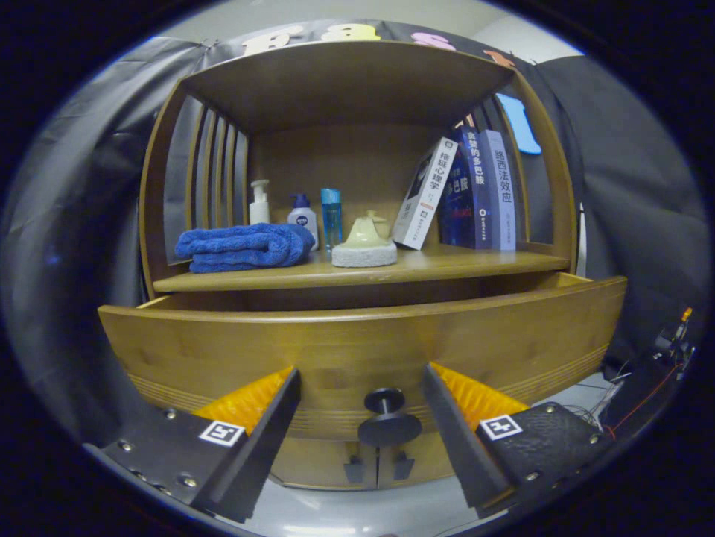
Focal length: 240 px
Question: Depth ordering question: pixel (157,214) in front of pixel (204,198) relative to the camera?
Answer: yes

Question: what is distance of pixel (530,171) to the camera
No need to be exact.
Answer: The camera is 612 mm from pixel (530,171).

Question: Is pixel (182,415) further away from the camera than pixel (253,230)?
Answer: no

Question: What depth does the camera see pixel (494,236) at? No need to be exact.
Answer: Approximately 368 mm.

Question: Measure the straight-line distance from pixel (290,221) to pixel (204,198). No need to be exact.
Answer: It comes to 188 mm.

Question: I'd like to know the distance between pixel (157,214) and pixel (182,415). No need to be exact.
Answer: 281 mm

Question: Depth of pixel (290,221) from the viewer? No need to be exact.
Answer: Close to 476 mm.

